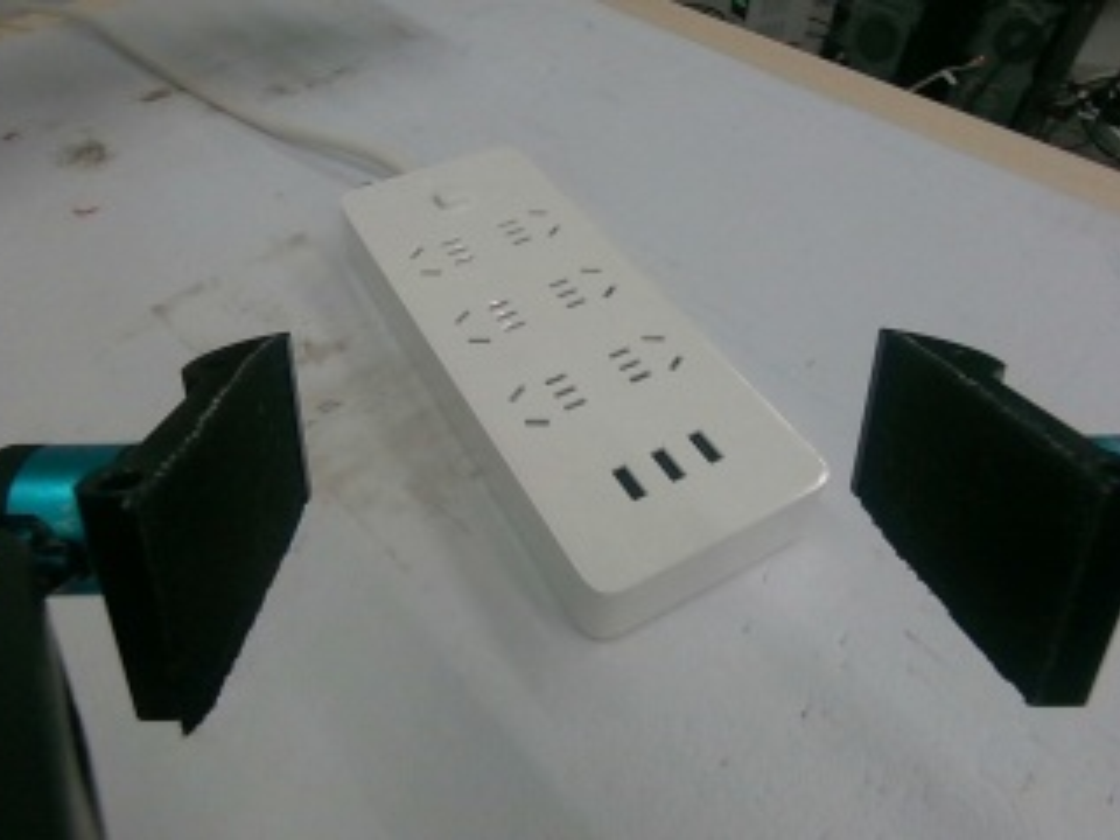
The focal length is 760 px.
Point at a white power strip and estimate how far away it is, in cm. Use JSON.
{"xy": [652, 474], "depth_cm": 22.9}
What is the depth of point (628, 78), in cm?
45.2
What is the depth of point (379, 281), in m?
0.301
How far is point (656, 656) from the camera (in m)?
0.223
